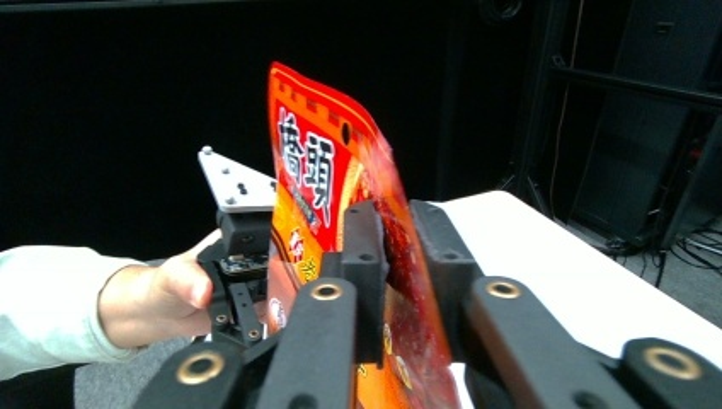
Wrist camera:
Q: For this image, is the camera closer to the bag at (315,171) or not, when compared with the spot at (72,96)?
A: yes
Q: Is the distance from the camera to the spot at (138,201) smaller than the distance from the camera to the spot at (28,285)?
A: no
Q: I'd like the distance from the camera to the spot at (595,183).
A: 1.583 m
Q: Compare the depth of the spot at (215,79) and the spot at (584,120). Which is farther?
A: the spot at (584,120)
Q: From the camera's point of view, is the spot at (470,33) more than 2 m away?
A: no
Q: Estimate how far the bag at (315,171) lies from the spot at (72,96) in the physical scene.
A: 1.200 m
